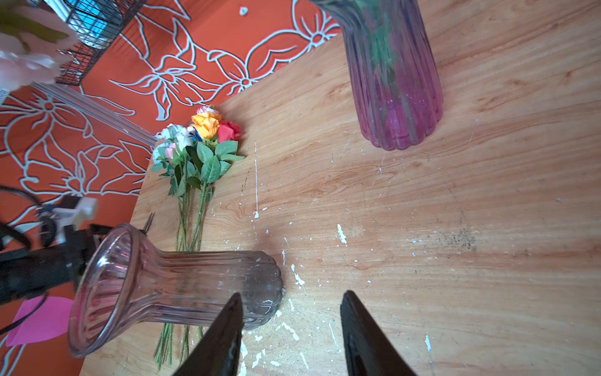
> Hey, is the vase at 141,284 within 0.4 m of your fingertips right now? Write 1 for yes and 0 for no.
1
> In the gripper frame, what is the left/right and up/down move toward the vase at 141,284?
0.121 m left, 0.058 m down
